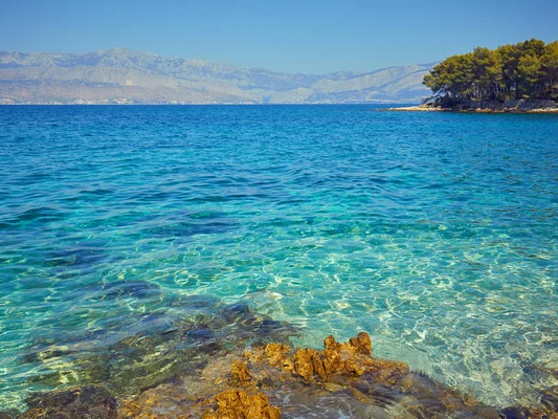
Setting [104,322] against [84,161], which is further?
[84,161]

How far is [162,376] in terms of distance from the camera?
6.00 metres

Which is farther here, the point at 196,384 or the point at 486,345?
the point at 486,345

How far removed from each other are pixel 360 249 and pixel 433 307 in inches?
128

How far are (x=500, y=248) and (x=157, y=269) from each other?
27.3 ft

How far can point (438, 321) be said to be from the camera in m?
7.79

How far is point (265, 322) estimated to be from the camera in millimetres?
7684

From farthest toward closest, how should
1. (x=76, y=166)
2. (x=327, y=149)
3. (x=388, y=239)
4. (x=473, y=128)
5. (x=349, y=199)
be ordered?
(x=473, y=128) > (x=327, y=149) > (x=76, y=166) > (x=349, y=199) > (x=388, y=239)

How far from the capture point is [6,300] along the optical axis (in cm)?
835

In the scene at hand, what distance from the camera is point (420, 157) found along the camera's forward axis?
98.2 feet

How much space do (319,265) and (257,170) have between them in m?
14.6

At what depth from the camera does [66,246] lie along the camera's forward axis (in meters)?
11.3

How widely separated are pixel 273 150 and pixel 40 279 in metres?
26.5

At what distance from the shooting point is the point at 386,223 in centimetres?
1368

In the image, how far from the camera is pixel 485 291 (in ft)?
29.2

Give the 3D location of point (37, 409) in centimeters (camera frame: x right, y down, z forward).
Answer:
(-290, 239, 531)

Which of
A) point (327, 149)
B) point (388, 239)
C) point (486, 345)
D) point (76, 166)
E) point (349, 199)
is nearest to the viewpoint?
point (486, 345)

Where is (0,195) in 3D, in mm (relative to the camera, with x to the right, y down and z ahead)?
(-10651, -541, 16906)

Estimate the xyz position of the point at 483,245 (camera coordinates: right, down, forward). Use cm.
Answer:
(517, 91, 1153)

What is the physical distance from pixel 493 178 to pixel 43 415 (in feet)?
68.3

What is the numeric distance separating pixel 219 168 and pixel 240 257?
14.8 meters

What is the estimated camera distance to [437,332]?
7.39 metres

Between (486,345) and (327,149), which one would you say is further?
(327,149)
